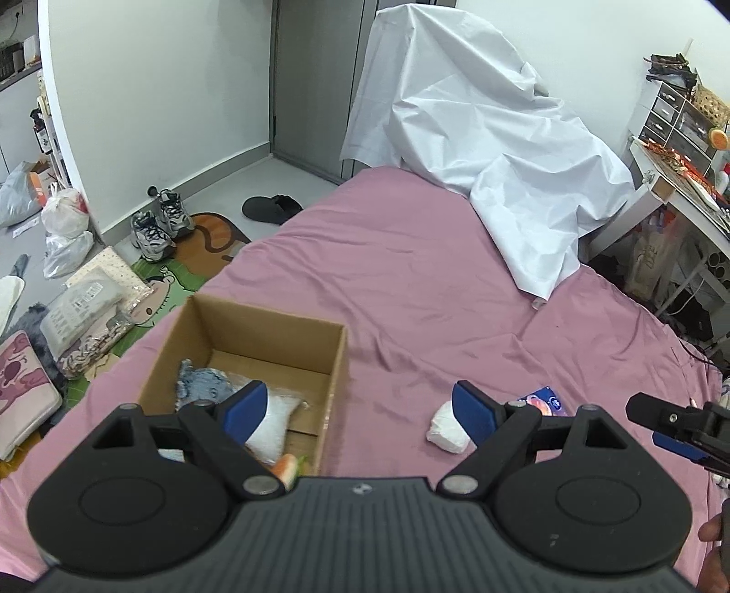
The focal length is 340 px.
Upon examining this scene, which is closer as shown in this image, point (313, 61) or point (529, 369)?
point (529, 369)

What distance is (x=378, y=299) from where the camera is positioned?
0.43 metres

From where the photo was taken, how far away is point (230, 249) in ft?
3.58

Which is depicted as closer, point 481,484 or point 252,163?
point 481,484

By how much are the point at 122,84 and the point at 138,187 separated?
0.42 meters

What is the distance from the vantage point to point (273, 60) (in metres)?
1.19

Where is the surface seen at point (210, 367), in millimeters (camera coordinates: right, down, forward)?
(-163, 68, 338)

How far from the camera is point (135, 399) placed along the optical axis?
299 mm

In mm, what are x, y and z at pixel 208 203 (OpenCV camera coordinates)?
(-628, -418, 1257)

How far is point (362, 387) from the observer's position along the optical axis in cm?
35.1

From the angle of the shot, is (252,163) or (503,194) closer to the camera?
(503,194)

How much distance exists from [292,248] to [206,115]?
108.8 cm

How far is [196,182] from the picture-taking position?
4.151 feet

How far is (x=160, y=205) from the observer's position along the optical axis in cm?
103.9

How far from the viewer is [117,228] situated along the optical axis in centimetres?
102.7

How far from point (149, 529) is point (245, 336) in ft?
0.95

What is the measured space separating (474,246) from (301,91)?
3.844 feet

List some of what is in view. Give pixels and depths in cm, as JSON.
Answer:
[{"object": "cartoon rug", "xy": [174, 278], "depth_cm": 98.1}, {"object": "crumpled white sheet", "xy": [493, 151], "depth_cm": 62.6}, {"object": "dark slipper", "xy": [272, 207], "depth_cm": 116.3}, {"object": "open cardboard box", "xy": [255, 329], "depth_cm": 30.9}, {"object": "mauve-pink sheet", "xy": [410, 283], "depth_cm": 44.9}, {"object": "pale blue plush toy", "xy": [201, 385], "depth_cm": 29.3}]
